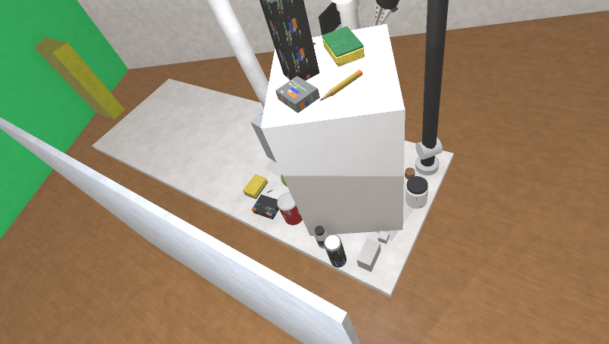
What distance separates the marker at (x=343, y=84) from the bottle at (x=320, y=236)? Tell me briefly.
The estimated distance from the bottle at (x=320, y=236) to the marker at (x=343, y=84) is 50.7 centimetres.
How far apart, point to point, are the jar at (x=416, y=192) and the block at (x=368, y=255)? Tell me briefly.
Going straight from the jar at (x=416, y=192) to the block at (x=368, y=255) covers 25.2 centimetres.
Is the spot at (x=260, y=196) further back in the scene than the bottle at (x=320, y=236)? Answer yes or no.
yes
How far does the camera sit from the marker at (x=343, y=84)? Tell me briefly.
Along the camera's viewing axis, the marker at (x=343, y=84) is 75.5 centimetres out.
